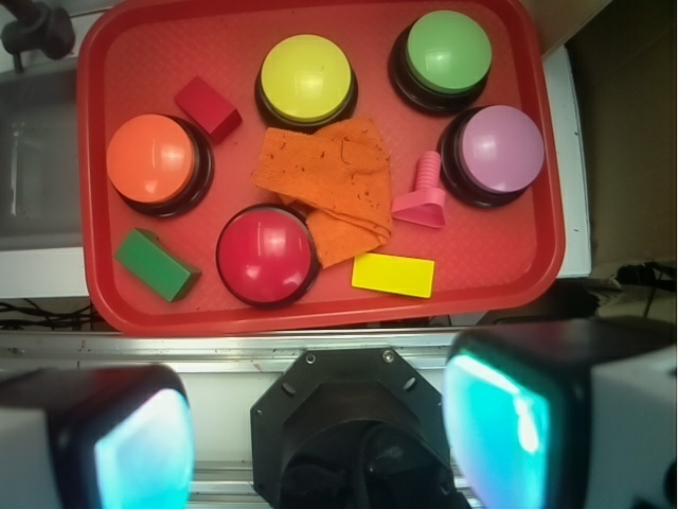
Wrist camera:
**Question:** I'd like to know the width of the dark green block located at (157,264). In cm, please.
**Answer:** 3.1 cm.

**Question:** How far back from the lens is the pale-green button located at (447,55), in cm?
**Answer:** 27.3 cm.

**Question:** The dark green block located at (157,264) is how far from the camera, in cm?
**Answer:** 26.4 cm.

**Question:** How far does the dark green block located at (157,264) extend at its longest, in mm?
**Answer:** 62 mm.

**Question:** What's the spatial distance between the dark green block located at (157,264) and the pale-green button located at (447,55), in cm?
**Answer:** 28.3 cm.

